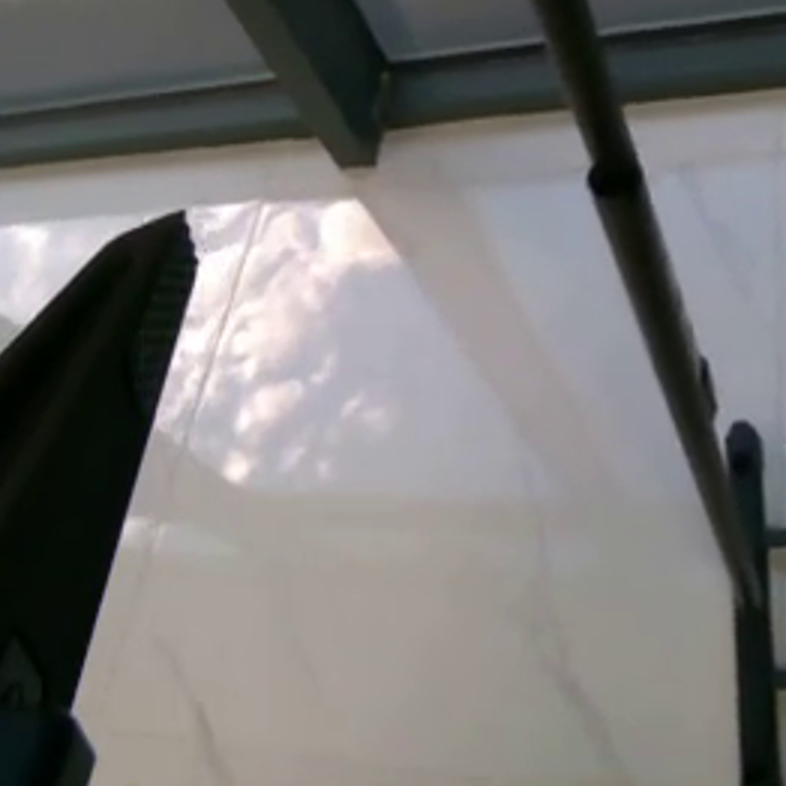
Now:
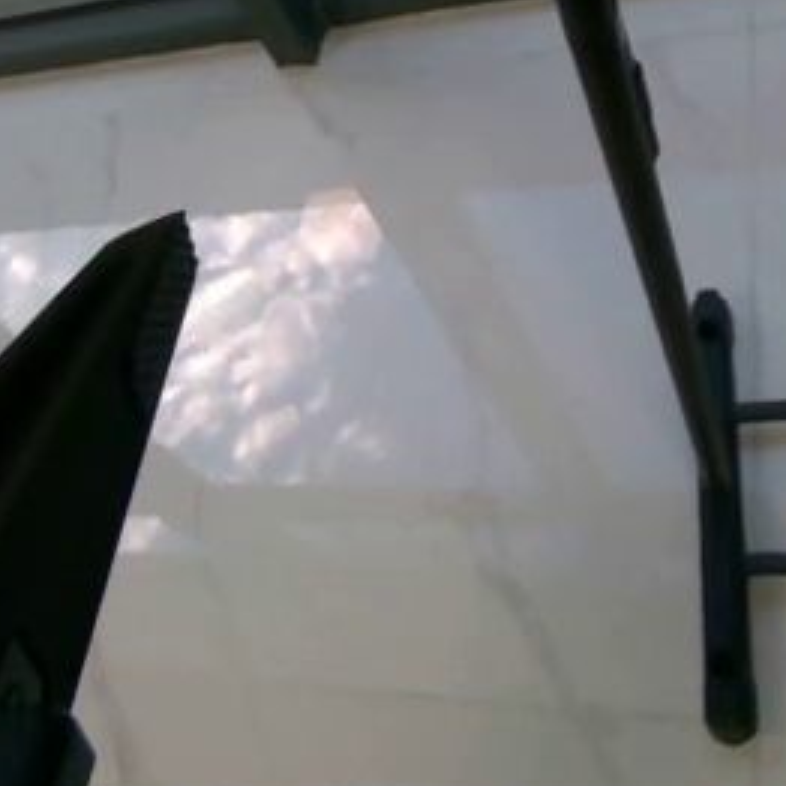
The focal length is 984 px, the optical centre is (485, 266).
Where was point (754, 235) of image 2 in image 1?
[782, 365]
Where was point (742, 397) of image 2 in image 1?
[772, 523]
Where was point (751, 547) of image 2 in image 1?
[779, 663]
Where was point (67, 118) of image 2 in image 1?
[140, 205]
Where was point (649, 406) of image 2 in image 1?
[690, 525]
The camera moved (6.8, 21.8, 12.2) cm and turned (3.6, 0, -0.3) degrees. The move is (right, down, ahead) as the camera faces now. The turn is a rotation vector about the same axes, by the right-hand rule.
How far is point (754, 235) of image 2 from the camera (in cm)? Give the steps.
Same point in image 1: (782, 365)
Lens distortion: small
Without the rotation = (782, 365) rotated by (-3.6, 0, 0.3) degrees = (784, 430)
Shift in y = 430 - 235 = 195 px
Pixels from centre = 430 - 266 = 164 px
Depth = (focal length · move down - pixels from centre · move ahead) / shift = (984 · 21.8 - 164 · 12.2) / 195 = (21451.2 - 2000.8) / 195 = 19450.4 / 195 = 99.7 cm
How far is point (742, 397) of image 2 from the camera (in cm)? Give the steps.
Same point in image 1: (772, 523)
Lens distortion: small
Without the rotation = (772, 523) rotated by (-3.6, 0, 0.3) degrees = (776, 592)
Shift in y = 592 - 397 = 195 px
Pixels from centre = 592 - 266 = 326 px
Depth = (focal length · move down - pixels from centre · move ahead) / shift = (984 · 21.8 - 326 · 12.2) / 195 = (21451.2 - 3977.2) / 195 = 17474 / 195 = 89.6 cm
